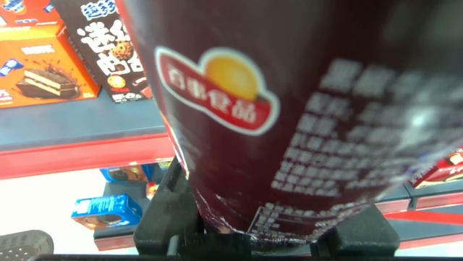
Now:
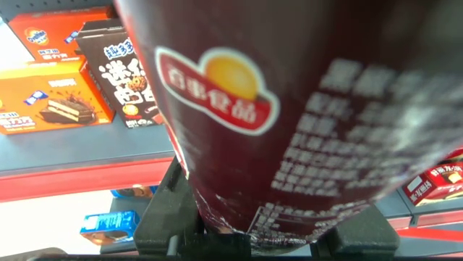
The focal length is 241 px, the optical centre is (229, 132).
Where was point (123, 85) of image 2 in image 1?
[106, 53]
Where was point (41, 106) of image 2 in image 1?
[17, 78]
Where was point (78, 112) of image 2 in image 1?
[59, 84]
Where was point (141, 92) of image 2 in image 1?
[127, 61]
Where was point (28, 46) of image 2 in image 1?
[1, 12]
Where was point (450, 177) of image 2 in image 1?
[451, 159]
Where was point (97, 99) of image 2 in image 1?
[79, 70]
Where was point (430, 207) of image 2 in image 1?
[430, 189]
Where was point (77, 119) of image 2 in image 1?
[59, 94]
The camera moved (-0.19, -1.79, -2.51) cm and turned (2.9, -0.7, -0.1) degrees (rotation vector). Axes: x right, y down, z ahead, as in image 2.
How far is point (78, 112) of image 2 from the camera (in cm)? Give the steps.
Match in image 1: (59, 84)
Lens distortion: small
Corrected for the turn = (59, 84) rotated by (-2.9, 0.7, 0.1) degrees = (65, 97)
Shift in y = 97 - 112 = -15 px
Pixels from centre = 97 - 132 = -35 px
Depth = (focal length * move down - pixels from centre * move ahead) / shift = (241 * (-1.79) - (-35) * (-2.51)) / (-15) = (-431.39 - 87.85) / (-15) = -519.24 / (-15) = 34.6 cm
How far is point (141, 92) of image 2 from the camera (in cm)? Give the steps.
Match in image 1: (127, 61)
Lens distortion: small
Corrected for the turn = (127, 61) rotated by (-2.9, 0.7, 0.1) degrees = (132, 74)
Shift in y = 74 - 92 = -18 px
Pixels from centre = 74 - 132 = -58 px
Depth = (focal length * move down - pixels from centre * move ahead) / shift = (241 * (-1.79) - (-58) * (-2.51)) / (-18) = (-431.39 - 145.58) / (-18) = -576.97 / (-18) = 32.1 cm
